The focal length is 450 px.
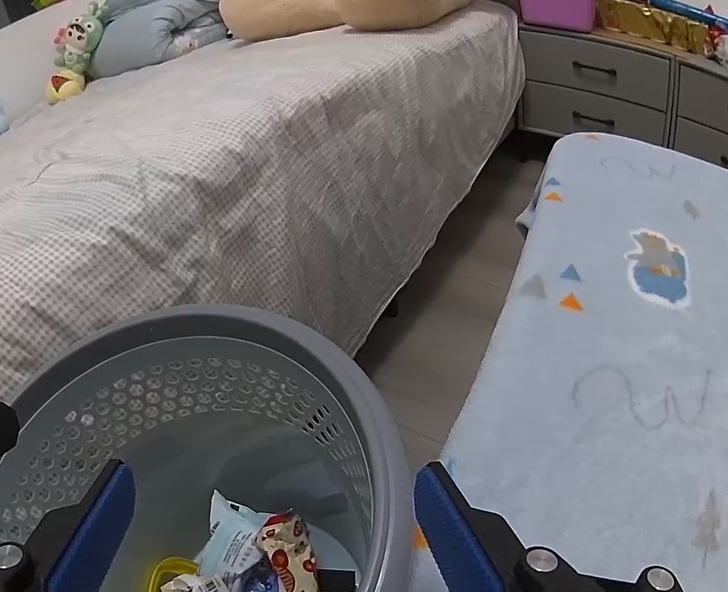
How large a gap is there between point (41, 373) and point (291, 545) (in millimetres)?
219

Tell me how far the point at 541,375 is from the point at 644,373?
2.60 inches

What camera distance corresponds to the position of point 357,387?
0.657 feet

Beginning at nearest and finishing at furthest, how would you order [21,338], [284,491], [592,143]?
[21,338] < [284,491] < [592,143]

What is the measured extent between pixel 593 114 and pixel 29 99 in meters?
1.862

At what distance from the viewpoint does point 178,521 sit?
0.344 metres

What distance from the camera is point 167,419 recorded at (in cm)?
30.2

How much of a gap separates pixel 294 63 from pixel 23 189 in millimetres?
416

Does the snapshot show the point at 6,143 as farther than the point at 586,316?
Yes

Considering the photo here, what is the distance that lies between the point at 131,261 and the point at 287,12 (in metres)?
0.825

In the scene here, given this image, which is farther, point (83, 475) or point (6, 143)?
point (6, 143)

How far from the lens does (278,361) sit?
248 millimetres

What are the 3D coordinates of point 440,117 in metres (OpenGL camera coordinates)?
(0.144, 0.314, -0.754)

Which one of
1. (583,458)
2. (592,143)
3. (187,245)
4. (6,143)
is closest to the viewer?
(583,458)

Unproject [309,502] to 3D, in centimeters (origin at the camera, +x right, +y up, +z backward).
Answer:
(-4.3, -17.8, -36.2)

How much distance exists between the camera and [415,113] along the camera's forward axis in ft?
2.237

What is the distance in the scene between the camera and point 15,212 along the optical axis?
1.207 ft

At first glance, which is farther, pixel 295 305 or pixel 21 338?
pixel 295 305

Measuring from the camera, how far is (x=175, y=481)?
32.8cm

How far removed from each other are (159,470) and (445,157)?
70.4 cm

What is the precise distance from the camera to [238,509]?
0.337 m

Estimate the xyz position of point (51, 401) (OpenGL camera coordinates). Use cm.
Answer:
(-20.2, -6.6, -23.8)

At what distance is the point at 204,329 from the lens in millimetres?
259
